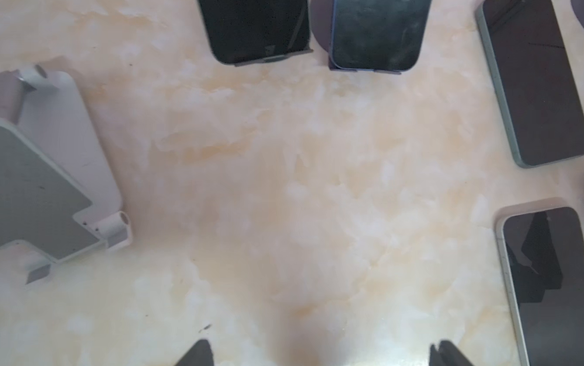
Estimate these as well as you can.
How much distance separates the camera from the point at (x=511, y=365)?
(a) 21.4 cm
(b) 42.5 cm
(a)
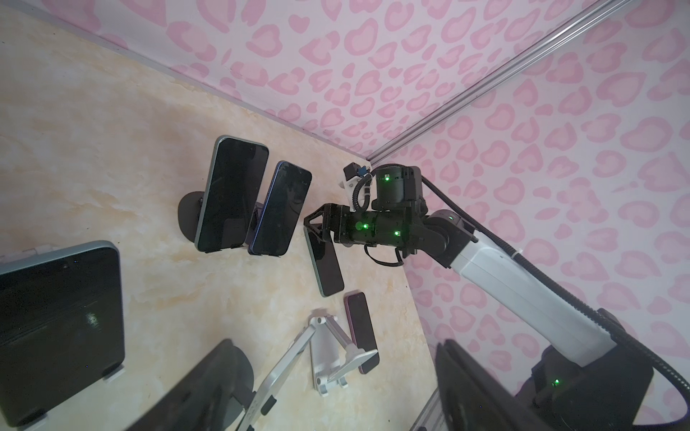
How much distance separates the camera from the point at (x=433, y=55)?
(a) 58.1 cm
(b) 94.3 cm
(a)
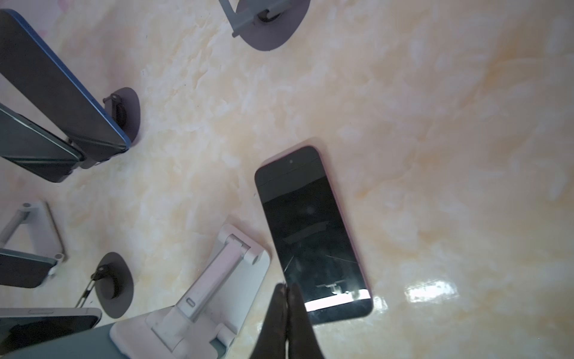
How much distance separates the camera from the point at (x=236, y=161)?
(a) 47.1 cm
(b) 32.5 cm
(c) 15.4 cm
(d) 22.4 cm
(d)
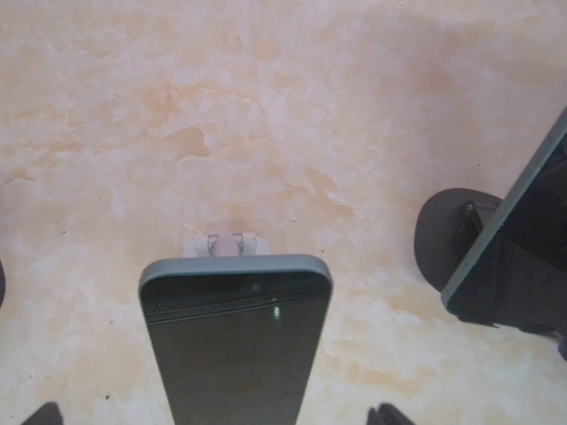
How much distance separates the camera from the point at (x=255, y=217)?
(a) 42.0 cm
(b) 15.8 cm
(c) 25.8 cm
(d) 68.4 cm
(c)
